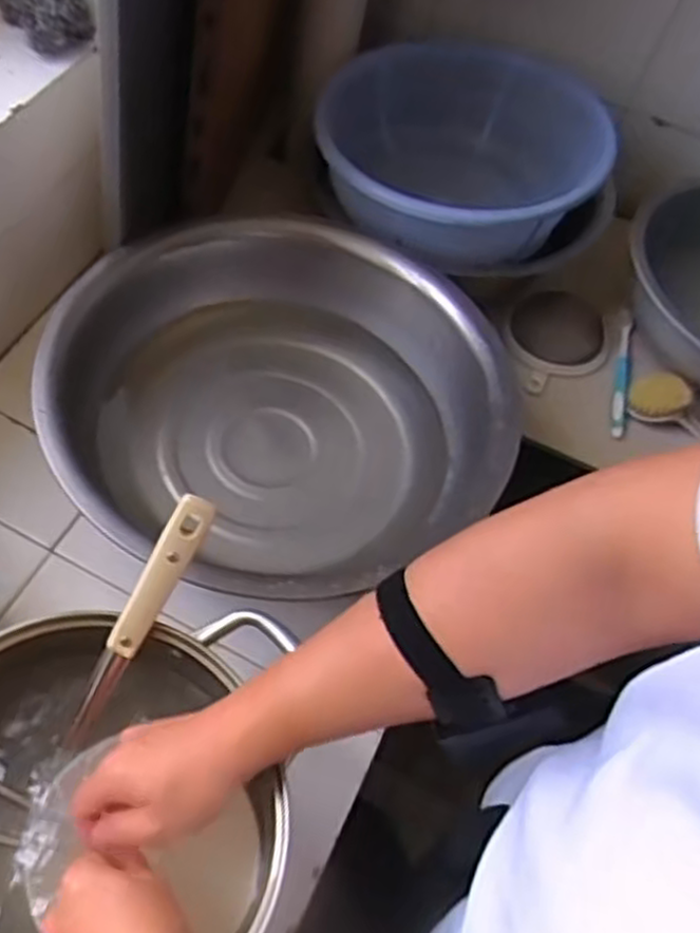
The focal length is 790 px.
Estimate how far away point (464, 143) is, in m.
0.807
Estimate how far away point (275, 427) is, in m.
0.669
